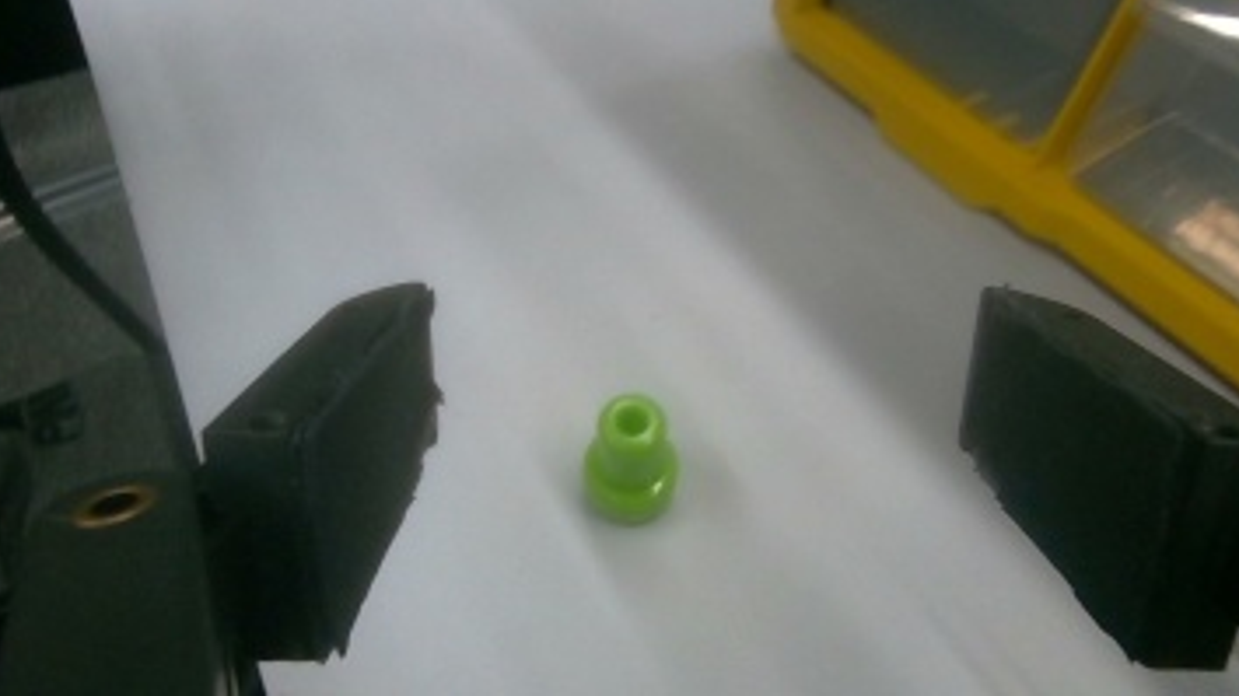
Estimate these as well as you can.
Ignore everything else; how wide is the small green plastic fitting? To grasp the small green plastic fitting, the gripper must open about 0.024 metres.
